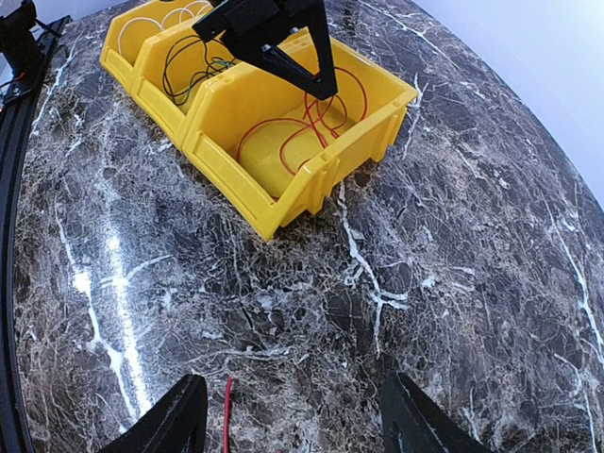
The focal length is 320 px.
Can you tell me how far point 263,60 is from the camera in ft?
0.608

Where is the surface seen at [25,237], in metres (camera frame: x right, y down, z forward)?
(-0.282, 0.011, 0.259)

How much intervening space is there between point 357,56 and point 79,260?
322mm

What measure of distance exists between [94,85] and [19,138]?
0.132 metres

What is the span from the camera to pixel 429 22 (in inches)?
18.87

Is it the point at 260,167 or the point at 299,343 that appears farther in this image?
the point at 260,167

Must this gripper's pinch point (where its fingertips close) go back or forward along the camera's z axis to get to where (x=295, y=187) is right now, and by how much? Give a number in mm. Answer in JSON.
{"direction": "forward", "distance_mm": 123}

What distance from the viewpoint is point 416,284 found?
10.09 inches

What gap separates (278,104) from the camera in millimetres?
313

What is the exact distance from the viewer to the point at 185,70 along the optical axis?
1.068ft

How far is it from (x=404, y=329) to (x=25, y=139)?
0.500 meters

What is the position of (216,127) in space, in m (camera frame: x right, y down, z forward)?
(-0.068, -0.088, 0.272)

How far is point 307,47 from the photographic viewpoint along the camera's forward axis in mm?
277

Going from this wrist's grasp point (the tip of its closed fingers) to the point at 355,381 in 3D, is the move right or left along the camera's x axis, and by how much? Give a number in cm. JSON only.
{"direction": "right", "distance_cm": 4.6}

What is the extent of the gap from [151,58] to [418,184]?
0.306 m

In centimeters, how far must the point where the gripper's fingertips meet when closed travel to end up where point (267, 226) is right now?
15.3

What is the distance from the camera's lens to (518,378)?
8.53 inches

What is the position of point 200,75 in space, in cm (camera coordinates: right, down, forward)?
(-10.9, -17.9, 34.3)

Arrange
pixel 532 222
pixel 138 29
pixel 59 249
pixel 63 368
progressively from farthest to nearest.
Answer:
pixel 138 29
pixel 532 222
pixel 59 249
pixel 63 368

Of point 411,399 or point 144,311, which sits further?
point 144,311

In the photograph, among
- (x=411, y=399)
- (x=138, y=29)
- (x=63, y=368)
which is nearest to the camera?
(x=411, y=399)

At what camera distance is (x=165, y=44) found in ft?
0.942

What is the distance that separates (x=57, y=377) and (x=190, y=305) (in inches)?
5.55

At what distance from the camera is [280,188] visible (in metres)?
0.291

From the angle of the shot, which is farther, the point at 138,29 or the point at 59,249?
the point at 138,29

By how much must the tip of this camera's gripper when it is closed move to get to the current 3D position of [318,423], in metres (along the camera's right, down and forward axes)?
(0.018, 0.090, 0.112)

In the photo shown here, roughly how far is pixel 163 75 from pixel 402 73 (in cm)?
30.4
